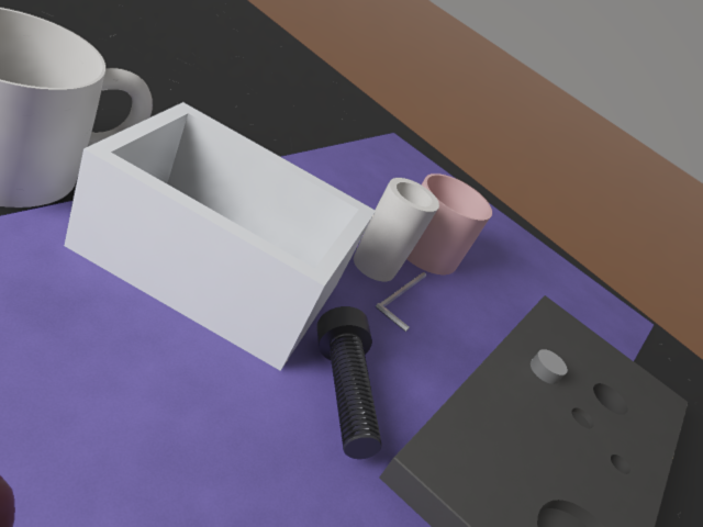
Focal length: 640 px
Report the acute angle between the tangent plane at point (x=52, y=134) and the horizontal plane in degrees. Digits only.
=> 89
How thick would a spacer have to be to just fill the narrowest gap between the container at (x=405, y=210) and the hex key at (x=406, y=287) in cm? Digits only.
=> 0.8
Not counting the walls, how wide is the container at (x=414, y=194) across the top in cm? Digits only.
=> 2.2
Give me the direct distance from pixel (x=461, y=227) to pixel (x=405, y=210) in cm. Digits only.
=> 5.5
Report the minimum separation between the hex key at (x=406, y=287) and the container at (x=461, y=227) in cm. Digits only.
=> 0.7
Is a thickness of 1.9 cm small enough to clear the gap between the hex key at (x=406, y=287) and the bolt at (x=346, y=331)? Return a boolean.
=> True
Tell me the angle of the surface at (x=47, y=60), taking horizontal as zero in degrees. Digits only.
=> 89
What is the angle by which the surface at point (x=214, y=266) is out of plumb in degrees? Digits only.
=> 0
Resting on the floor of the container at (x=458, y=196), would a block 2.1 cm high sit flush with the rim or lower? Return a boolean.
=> True
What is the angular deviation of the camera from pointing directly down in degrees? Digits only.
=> 57
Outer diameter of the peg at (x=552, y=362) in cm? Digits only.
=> 1.7
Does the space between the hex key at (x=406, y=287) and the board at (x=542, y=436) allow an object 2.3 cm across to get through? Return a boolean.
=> True
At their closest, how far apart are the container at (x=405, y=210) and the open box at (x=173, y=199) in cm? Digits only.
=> 2.4
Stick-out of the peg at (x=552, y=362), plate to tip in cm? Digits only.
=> 0.8
